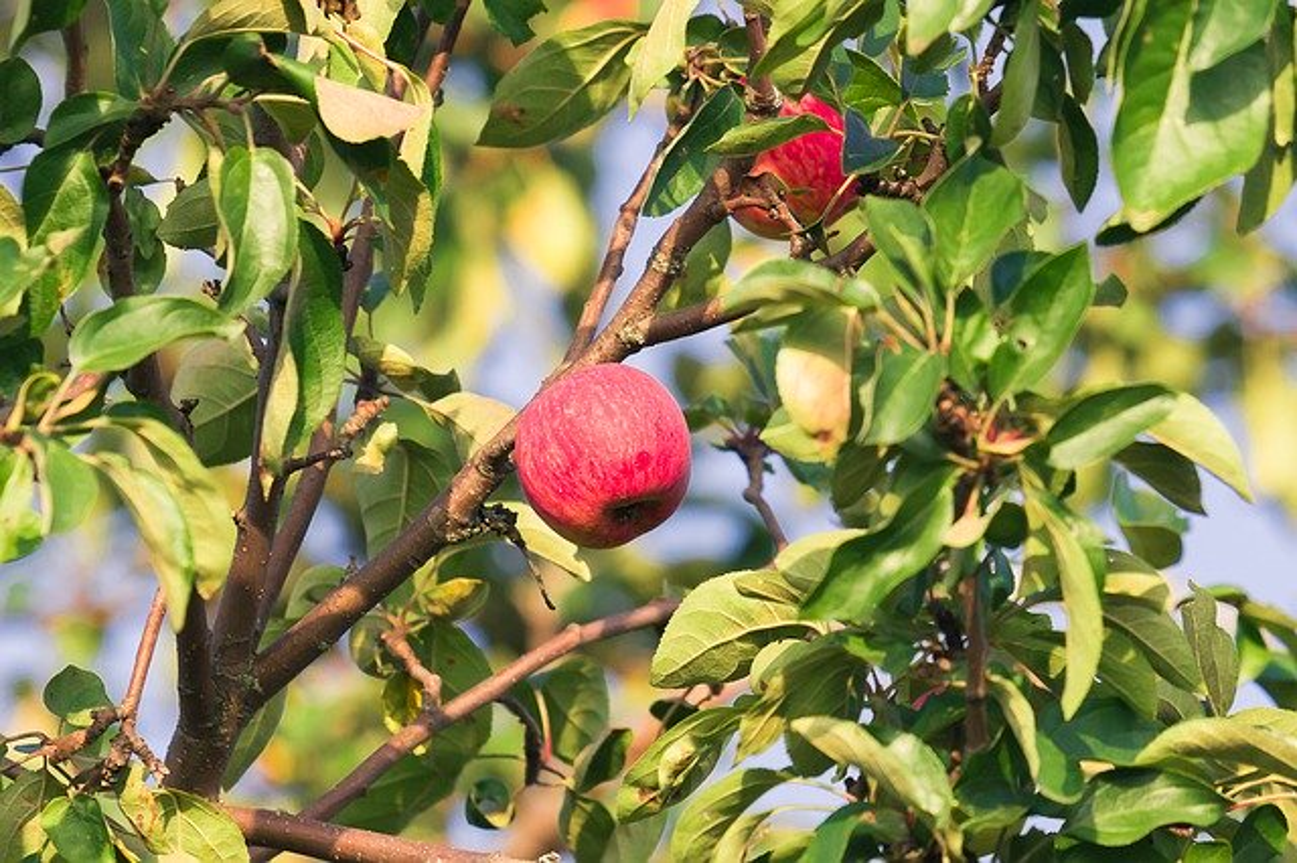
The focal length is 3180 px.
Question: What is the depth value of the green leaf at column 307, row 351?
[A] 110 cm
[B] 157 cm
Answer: A

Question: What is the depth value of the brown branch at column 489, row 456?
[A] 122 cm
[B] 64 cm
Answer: A

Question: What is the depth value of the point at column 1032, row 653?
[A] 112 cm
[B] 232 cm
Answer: A

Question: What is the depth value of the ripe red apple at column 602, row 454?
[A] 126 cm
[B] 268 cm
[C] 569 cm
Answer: A

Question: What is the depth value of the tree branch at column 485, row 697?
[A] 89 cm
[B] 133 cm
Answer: B

